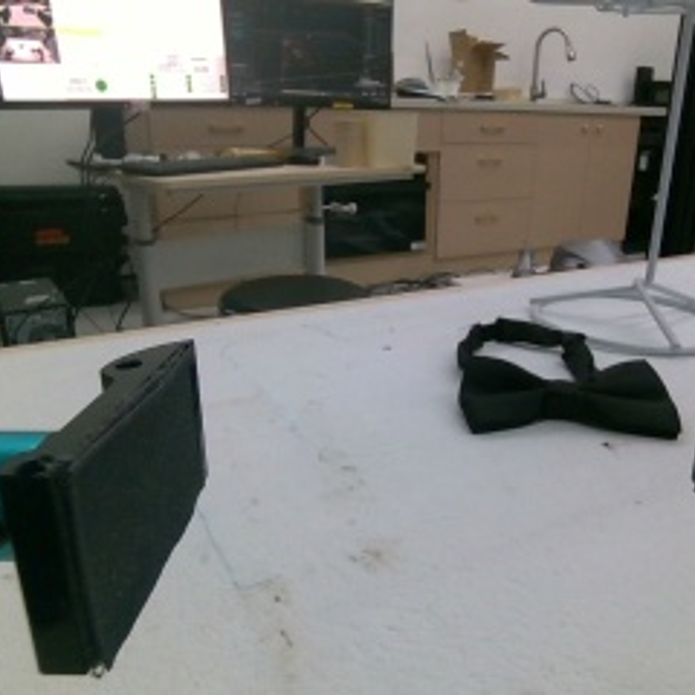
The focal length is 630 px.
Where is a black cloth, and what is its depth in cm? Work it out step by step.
Position in the image: (615, 398)
Edges: (463, 375), (660, 381)
Apparent size = sqrt((660 - 463)^2 + (381 - 375)^2) = 197 px
True size: about 9.5 cm
Depth = focal length * true size / apparent size = 630 * 9.5 / 197 = 30.4 cm
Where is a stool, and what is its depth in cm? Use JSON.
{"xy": [270, 293], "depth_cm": 131.8}
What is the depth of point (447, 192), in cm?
293.6
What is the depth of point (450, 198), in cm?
295.3
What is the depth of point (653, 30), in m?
3.391
